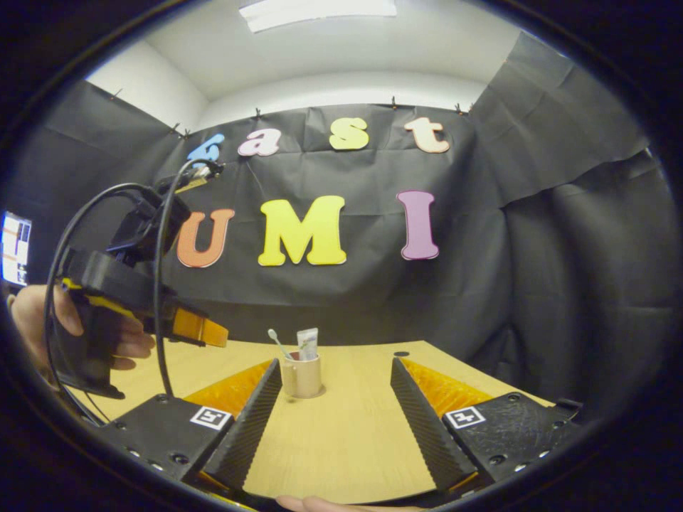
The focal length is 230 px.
[request] The surface at (447, 165) is how far from the camera? Roughly is fine.
[reply] 88 centimetres.
[request] The surface at (477, 364) is how far from the camera? Roughly is fine.
[reply] 74 centimetres.
[request] The surface at (519, 340) is how far from the camera? Roughly is fine.
[reply] 66 centimetres.
[request] The surface at (336, 269) is how far from the camera? Roughly is fine.
[reply] 86 centimetres.
[request] The surface at (293, 414) is how far from the camera? Roughly is fine.
[reply] 33 centimetres.
[request] The surface at (181, 133) is how far from the camera? Roughly is fine.
[reply] 108 centimetres.
[request] The surface at (420, 311) is how far from the camera? Roughly is fine.
[reply] 83 centimetres.
[request] how far away is the surface at (519, 340) from the surface at (181, 133)
Roughly is fine.
[reply] 241 centimetres.
